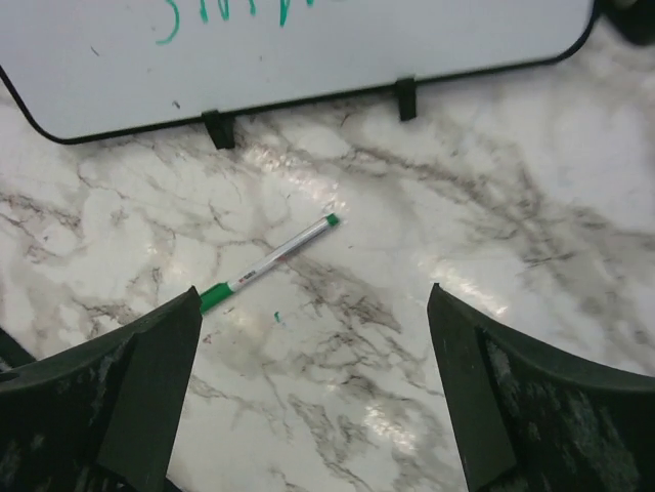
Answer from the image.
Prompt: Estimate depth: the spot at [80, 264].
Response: Around 344 mm.

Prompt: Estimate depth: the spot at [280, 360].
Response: Around 315 mm.

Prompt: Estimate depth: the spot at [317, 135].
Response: Around 324 mm.

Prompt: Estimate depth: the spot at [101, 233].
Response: Around 344 mm.

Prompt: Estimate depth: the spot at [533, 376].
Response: Around 72 mm.

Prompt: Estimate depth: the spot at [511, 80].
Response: Around 307 mm.

